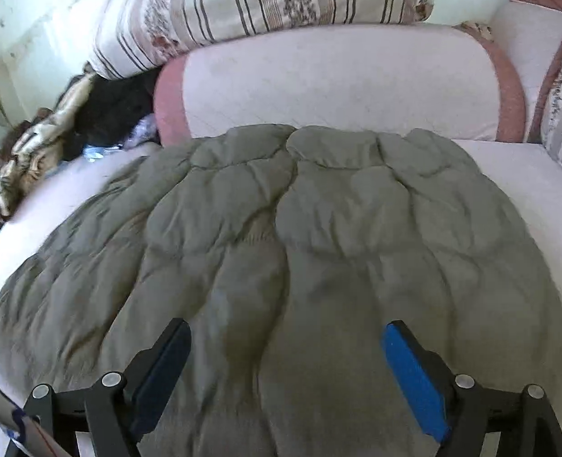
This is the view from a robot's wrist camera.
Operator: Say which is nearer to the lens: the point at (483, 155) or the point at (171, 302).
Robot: the point at (171, 302)
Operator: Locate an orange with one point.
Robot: no orange in view
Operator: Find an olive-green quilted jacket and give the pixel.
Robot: (291, 250)
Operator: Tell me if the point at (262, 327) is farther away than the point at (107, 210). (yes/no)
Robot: no
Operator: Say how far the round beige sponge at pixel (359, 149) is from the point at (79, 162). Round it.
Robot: not visible
